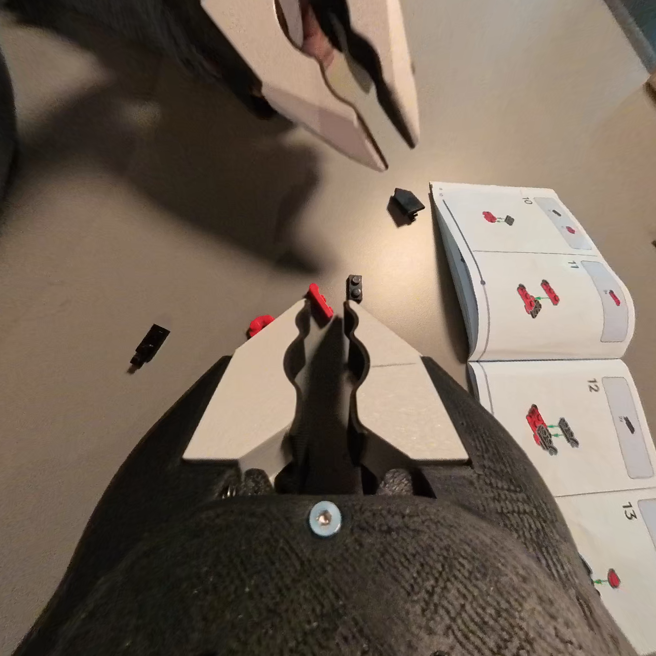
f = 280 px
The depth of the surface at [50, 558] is 0.11m.
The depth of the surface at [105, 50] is 0.20m.
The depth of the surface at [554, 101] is 0.25m.
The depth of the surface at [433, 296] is 0.17m.
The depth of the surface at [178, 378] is 0.14m.
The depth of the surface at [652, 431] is 0.16m.
